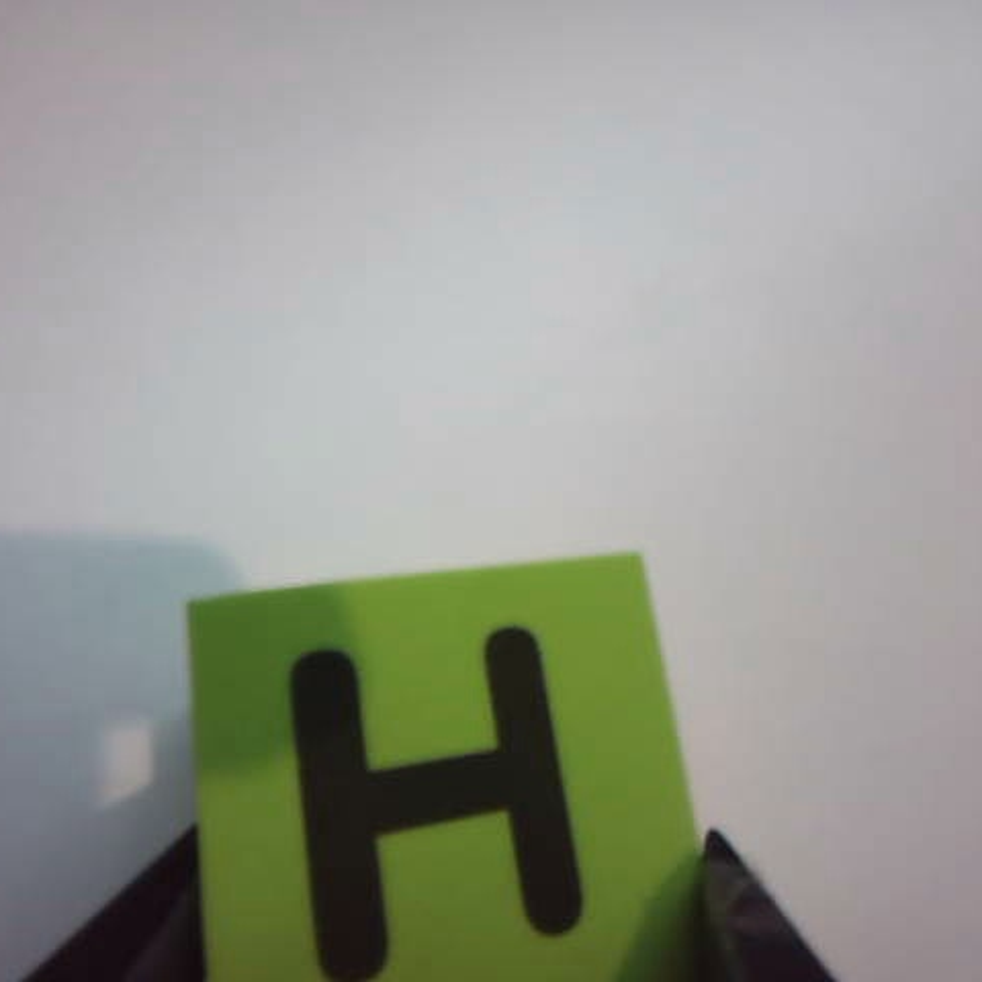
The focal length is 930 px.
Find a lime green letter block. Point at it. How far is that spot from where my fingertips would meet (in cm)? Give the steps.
Where the fingertips would meet: at (456, 866), depth ~ 9.5 cm
Lime green letter block: at (440, 776), depth ~ 9.0 cm
Forward = object depth - fingertip depth = 9.0 - 9.5 = -0.5 cm
Right of the fingertips ~ -0.1 cm
Down from the fingertips ~ -1.0 cm
Distance = sqrt(forward**2 + right**2 + down**2) = sqrt((-0.5)**2 + (-0.1)**2 + (-1.0)**2) = 1.1 cm
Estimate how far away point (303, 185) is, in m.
0.165
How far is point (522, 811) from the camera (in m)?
0.091
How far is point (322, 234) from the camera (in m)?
0.163
